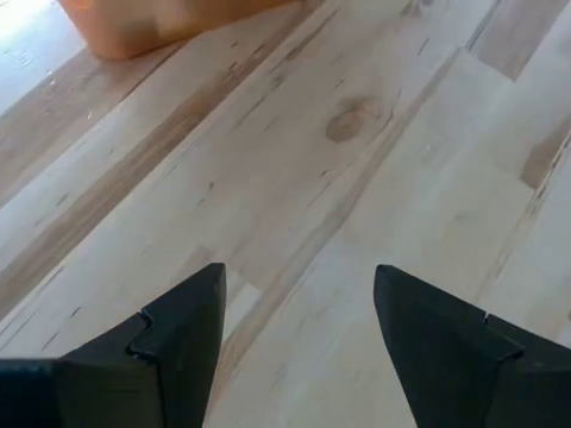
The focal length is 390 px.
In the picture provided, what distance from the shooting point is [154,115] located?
0.770ft

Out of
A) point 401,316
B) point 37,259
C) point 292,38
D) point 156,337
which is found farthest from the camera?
point 292,38

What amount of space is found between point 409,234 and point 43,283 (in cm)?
20.4

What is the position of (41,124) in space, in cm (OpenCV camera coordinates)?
(-14.9, -5.5, 22.7)

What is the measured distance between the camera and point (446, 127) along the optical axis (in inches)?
10.11

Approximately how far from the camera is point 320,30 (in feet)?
0.887

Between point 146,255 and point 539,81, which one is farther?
point 539,81

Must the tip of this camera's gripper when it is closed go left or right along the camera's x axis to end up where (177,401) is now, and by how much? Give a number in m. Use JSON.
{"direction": "left", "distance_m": 0.025}

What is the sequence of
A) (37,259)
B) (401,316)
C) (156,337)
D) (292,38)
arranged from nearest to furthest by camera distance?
(156,337)
(401,316)
(37,259)
(292,38)

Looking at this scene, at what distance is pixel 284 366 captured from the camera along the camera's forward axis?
7.73 inches

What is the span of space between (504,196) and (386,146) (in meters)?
0.080

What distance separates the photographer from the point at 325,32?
0.270m

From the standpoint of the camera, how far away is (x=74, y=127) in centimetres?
22.9

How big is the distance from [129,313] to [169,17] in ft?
0.548

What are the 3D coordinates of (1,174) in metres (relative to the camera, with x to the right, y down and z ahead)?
(-0.163, -0.023, 0.213)

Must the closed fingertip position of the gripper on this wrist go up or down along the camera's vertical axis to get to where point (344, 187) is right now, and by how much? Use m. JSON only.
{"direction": "up", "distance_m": 0.036}

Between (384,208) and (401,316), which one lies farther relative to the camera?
(384,208)

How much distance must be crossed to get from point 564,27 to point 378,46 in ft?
0.518

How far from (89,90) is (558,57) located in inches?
13.22

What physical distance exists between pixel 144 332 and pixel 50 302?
0.542 ft

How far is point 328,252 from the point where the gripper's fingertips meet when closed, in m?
0.110

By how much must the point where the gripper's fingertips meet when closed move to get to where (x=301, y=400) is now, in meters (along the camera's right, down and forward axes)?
(0.002, 0.074, 0.083)

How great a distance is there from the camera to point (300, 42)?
0.265 m

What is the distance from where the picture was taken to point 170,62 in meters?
0.246

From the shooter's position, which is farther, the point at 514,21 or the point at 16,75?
the point at 514,21

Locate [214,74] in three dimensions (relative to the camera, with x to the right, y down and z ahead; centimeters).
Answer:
(-4.6, -9.1, 24.8)

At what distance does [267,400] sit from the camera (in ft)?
0.627
